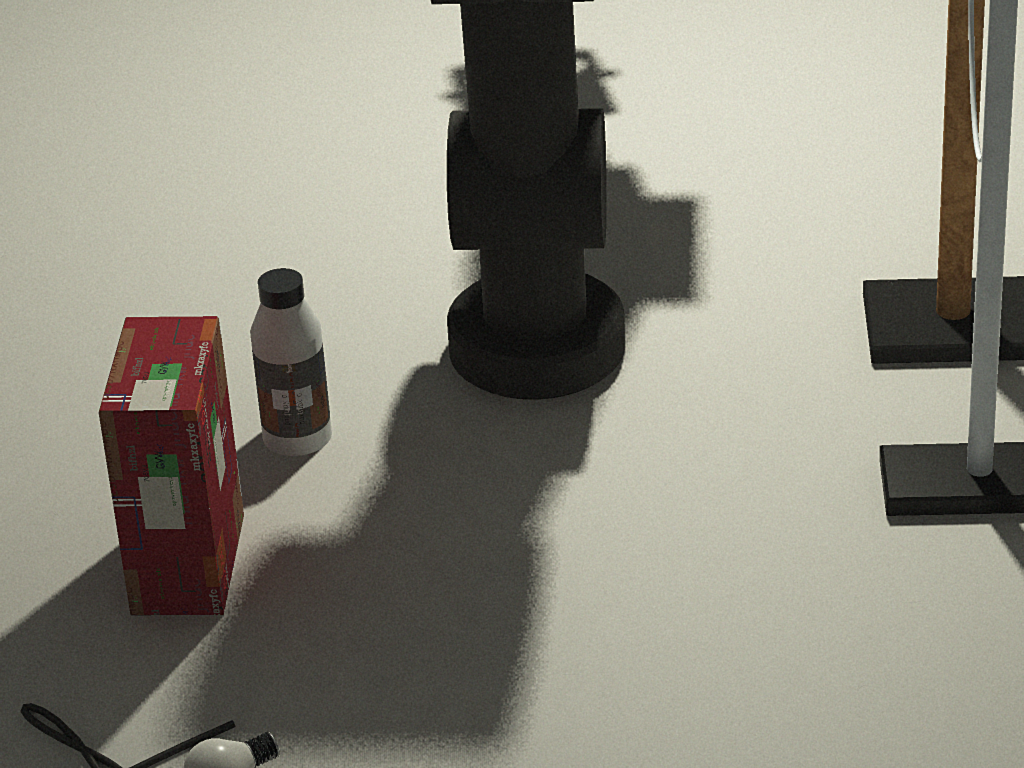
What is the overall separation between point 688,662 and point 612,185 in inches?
22.32

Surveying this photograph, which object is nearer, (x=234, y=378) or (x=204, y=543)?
(x=204, y=543)

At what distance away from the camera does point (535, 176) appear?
1986mm

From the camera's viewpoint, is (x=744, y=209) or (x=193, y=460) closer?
(x=193, y=460)

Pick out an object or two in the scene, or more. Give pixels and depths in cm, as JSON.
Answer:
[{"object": "bottle", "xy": [289, 367], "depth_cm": 198.5}]

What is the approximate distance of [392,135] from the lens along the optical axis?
237.5 centimetres

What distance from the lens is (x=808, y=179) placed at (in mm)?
2289

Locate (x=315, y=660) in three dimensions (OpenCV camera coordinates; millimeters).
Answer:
(-122, 171, 1850)

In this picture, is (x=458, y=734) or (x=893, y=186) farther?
(x=893, y=186)

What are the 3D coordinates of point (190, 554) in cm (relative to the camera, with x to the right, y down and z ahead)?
(-20.1, 10.6, 186.3)

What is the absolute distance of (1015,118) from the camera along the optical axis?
7.707 ft

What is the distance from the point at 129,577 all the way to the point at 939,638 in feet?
1.662

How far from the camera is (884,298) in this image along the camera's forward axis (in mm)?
2123

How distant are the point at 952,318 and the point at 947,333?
1.8 centimetres

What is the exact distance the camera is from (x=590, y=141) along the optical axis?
1.989 metres

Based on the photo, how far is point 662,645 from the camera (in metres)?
1.846

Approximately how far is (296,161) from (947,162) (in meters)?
0.566

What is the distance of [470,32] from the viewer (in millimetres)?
1927
